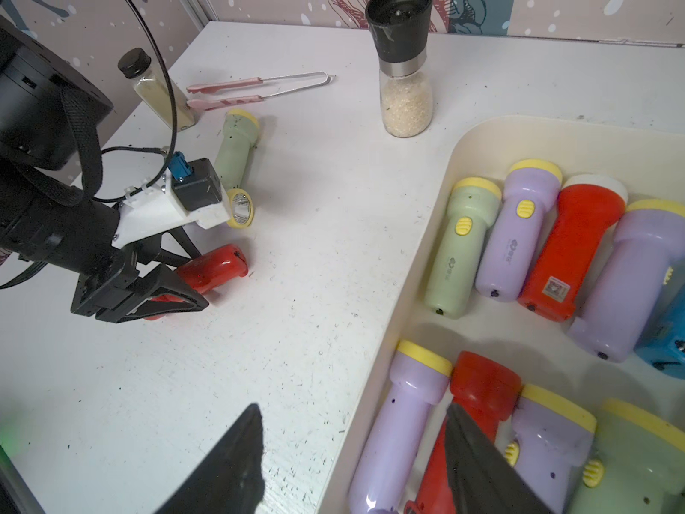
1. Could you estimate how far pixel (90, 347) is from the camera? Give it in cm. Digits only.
37.0
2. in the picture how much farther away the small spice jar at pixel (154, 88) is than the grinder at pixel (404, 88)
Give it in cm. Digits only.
12.1
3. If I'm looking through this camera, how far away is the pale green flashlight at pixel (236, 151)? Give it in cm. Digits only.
39.1
